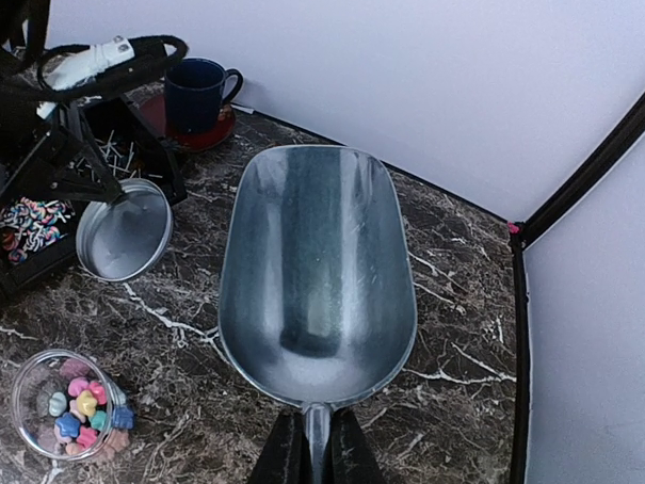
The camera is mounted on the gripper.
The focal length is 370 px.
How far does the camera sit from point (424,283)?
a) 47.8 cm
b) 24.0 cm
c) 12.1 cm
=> a
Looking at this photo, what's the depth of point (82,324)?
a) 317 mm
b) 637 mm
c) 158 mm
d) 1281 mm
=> a
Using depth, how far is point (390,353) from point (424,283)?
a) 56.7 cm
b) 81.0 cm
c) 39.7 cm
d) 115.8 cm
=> c
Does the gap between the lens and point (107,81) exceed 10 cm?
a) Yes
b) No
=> a
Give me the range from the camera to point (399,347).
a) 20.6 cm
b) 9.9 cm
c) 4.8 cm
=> b
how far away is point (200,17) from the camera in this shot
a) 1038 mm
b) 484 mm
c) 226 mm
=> b
